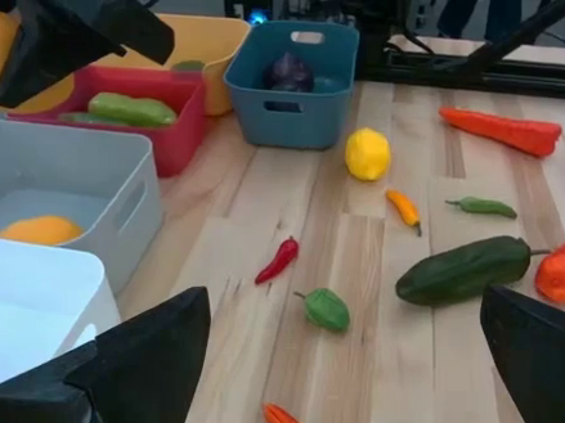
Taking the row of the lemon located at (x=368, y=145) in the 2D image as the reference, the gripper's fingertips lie below it.
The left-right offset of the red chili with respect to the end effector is 2.9 centimeters left.
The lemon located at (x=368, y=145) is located 35.0 centimeters from the end effector's fingertips.
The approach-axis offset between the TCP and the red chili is 25.2 centimeters.
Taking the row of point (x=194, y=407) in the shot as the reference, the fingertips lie above it.
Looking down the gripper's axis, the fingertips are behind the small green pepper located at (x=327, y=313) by 18.4 centimeters.
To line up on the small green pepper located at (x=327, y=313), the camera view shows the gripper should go down.
